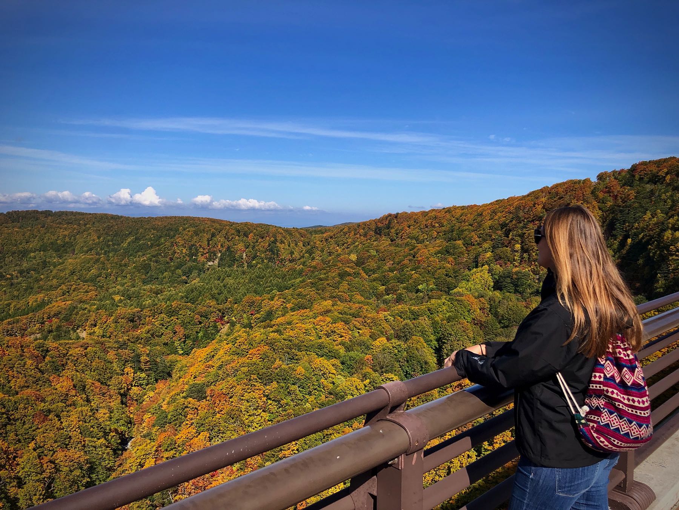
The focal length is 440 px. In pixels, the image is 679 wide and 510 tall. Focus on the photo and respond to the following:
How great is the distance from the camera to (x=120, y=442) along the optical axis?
1543 inches

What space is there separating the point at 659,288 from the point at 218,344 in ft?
133

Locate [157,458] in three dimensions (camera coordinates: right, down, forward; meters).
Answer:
(-12.94, 14.41, 31.38)

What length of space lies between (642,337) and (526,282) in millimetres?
53282

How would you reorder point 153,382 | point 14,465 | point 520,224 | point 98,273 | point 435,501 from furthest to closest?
point 98,273 > point 520,224 > point 153,382 > point 14,465 > point 435,501

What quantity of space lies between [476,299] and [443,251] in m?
17.4

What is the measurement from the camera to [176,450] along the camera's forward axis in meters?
29.5

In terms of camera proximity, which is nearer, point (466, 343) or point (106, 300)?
point (466, 343)

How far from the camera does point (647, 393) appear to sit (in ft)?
4.92

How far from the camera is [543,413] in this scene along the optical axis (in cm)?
157

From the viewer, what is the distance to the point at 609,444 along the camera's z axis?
151 centimetres

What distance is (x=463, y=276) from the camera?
2245 inches

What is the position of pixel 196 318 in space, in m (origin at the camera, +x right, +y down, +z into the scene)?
(-18.15, 8.06, 55.97)

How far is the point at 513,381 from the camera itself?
1521 millimetres

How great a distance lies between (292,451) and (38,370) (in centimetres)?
2973

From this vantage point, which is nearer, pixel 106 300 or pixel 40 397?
pixel 40 397

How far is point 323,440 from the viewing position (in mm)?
25125

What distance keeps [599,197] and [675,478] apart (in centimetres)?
6087

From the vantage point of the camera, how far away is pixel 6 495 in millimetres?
27859

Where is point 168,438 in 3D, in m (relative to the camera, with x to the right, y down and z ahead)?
(-11.59, 12.38, 29.83)

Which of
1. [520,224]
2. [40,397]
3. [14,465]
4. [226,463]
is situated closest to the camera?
[226,463]

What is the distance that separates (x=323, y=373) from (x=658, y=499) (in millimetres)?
31600
